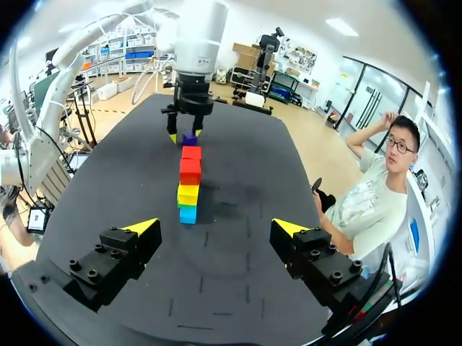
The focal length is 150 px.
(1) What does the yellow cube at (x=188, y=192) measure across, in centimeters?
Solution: about 3.1 centimeters
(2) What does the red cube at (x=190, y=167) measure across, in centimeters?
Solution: about 2.9 centimeters
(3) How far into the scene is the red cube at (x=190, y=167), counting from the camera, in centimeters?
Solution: about 22.2 centimeters
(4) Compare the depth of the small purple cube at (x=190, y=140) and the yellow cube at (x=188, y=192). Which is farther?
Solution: the small purple cube
